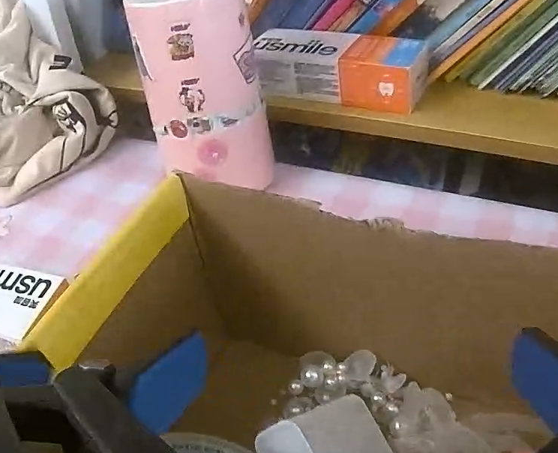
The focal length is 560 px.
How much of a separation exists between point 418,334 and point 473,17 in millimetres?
269

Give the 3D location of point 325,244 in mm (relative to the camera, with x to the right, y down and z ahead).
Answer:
(19, 8, 232)

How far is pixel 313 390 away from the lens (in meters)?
0.271

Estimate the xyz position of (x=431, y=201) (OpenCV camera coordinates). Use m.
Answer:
(0.109, -0.018, 0.392)

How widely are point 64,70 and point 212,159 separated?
209 mm

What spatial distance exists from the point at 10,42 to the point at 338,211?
1.155 ft

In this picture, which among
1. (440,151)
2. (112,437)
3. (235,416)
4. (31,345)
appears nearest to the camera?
(112,437)

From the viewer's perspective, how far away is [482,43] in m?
0.396

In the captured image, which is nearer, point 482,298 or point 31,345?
point 31,345

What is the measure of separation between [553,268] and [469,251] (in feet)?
0.107

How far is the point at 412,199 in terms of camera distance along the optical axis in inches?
15.54

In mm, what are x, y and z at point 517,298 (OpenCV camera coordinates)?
(92, 29, 203)

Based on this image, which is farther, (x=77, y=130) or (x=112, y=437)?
(x=77, y=130)

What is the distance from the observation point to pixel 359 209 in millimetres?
396

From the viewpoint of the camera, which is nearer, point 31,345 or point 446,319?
point 31,345

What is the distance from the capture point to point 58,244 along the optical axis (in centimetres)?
42.3

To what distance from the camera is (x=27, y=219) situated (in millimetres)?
455

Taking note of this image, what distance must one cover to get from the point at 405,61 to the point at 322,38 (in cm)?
8.3

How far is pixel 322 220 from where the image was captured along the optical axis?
22.4 centimetres

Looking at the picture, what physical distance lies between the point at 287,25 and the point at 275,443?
0.370 metres

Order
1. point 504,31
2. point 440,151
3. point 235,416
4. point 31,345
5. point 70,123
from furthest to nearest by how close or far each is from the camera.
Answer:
point 70,123
point 440,151
point 504,31
point 235,416
point 31,345

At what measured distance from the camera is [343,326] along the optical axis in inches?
10.38

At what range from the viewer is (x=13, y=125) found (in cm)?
47.0
